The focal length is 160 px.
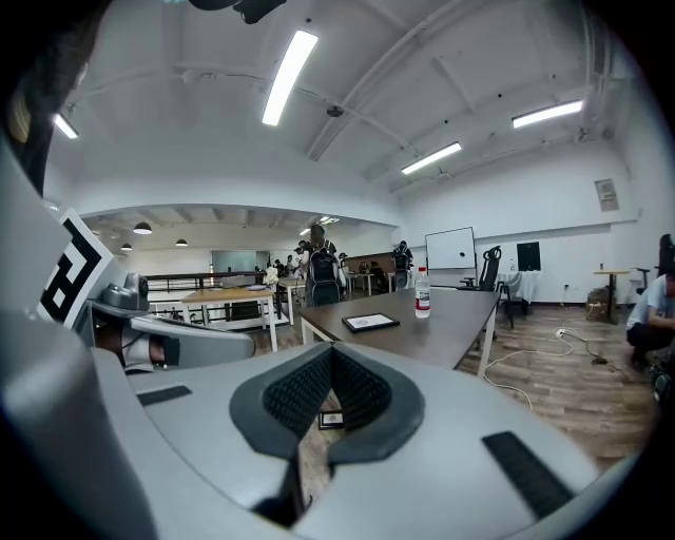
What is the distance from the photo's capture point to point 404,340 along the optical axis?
1.530 ft

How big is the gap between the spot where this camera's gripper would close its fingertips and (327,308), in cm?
84.8

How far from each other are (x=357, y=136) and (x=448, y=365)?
360.8 centimetres

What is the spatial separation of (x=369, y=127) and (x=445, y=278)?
12.453 ft

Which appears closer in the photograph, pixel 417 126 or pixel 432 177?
pixel 417 126

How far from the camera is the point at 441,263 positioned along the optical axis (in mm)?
3574

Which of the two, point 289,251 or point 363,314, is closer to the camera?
point 363,314

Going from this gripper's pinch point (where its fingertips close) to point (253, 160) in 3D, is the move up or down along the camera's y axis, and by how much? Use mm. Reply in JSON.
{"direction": "up", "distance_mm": 2022}

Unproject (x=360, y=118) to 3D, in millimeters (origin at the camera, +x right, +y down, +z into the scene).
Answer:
(433, -2507, 2146)

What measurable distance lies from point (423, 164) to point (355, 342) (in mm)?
3347

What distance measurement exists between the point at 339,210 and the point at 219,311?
349.5cm

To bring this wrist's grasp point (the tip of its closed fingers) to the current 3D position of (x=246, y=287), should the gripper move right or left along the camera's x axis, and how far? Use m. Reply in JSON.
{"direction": "left", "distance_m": 1.279}

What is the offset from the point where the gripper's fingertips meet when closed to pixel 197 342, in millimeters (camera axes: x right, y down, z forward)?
(-92, 3, -20)

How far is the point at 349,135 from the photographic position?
258.9 cm

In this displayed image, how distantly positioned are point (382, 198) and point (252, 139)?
3488 mm

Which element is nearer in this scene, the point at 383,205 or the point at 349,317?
the point at 349,317

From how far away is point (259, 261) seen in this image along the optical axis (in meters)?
4.99

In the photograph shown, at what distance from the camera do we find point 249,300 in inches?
61.48

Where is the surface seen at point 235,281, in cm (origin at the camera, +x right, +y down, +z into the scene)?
(-147.7, 24.5, 214.3)

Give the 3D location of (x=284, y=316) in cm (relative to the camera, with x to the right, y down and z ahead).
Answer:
(-98.6, 101.8, 293.5)

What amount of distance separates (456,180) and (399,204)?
5.887 ft

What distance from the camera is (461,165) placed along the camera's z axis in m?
2.76

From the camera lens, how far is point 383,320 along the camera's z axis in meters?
0.65

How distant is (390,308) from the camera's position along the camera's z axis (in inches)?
33.12

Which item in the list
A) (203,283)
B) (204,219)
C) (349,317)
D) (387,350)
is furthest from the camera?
(204,219)

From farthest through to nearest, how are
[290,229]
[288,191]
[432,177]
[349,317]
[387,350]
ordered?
[290,229], [432,177], [288,191], [349,317], [387,350]

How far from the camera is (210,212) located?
13.420 ft
